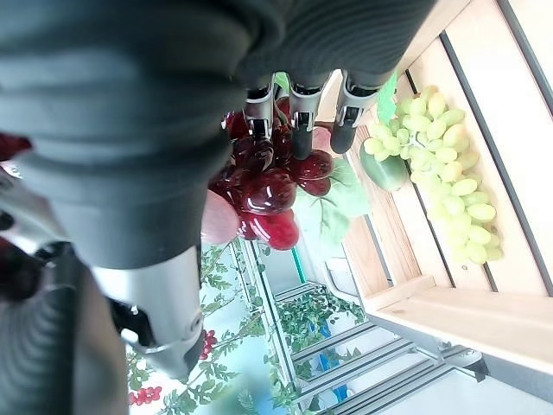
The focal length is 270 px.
(1) How far apart, point to point, are the spot at pixel (x=311, y=190) and the spot at pixel (x=56, y=116), in centimetres? Roughly is fine. Number only.
Solution: 15
(2) Can you measure the spot at pixel (x=225, y=146) to the spot at pixel (x=413, y=54), in centimetres? Roughly is fine. Number only.
Solution: 43
(3) Give the depth of the spot at pixel (x=225, y=146) relative to the camera. (Unit: centimetres) Roughly is fine. Number only.
Solution: 7
(4) Quick sanity check: the spot at pixel (x=413, y=54) more than 20 cm out from the camera?
Solution: Yes
